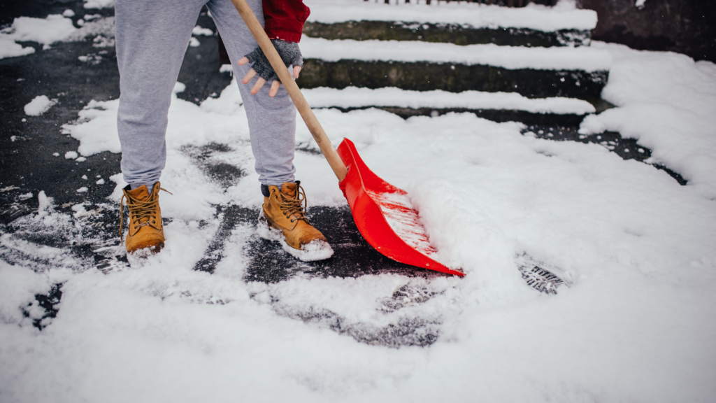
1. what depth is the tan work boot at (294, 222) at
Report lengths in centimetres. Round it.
123 cm
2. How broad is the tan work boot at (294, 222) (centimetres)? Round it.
12 cm
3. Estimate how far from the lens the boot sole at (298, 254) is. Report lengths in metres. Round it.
1.20 m
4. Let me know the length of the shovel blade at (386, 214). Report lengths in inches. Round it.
18 in
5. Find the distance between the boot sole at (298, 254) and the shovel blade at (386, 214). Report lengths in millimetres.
261 mm
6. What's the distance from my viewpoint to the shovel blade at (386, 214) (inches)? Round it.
48 in
